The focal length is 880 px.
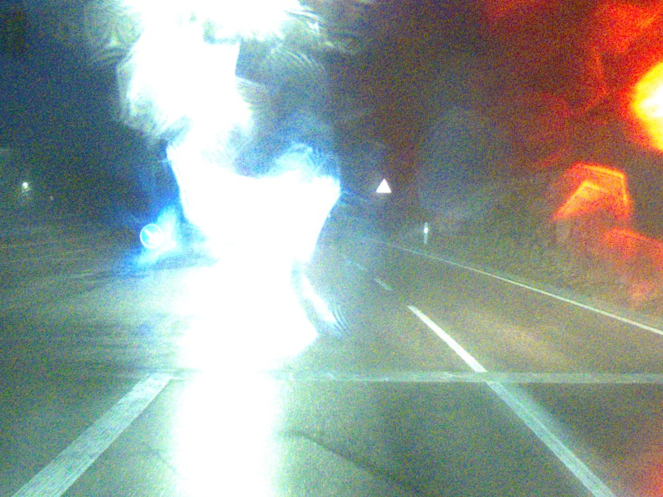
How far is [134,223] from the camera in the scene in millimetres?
23772

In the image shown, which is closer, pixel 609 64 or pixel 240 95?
pixel 609 64

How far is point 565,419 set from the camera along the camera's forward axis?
22.6ft

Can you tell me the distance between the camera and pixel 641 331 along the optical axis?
39.2 ft

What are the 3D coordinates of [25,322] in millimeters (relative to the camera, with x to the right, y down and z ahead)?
(-4179, 955, 12209)

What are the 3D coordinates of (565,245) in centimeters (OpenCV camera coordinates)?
(564, -6, 2110)

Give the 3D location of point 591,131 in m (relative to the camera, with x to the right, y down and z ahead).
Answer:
(9.10, -3.92, 30.50)

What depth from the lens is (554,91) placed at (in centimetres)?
3441

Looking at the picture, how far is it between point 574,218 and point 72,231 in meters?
12.8

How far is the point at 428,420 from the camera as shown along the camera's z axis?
671cm

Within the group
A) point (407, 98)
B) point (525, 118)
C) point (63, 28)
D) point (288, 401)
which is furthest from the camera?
point (407, 98)

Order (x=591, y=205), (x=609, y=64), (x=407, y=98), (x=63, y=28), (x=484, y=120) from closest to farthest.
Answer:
(x=591, y=205)
(x=63, y=28)
(x=609, y=64)
(x=484, y=120)
(x=407, y=98)

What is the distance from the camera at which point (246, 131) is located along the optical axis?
3171 centimetres

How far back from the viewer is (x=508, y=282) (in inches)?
763

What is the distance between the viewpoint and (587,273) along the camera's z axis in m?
18.8

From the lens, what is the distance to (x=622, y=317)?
528 inches

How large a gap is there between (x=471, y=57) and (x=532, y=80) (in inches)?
499

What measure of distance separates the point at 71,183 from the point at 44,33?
3975mm

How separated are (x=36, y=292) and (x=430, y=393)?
10260 mm

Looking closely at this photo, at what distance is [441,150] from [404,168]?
4.08 metres

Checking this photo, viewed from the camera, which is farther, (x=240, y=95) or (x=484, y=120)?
(x=484, y=120)

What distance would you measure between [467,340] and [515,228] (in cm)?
1534

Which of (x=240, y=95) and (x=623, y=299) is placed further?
(x=240, y=95)
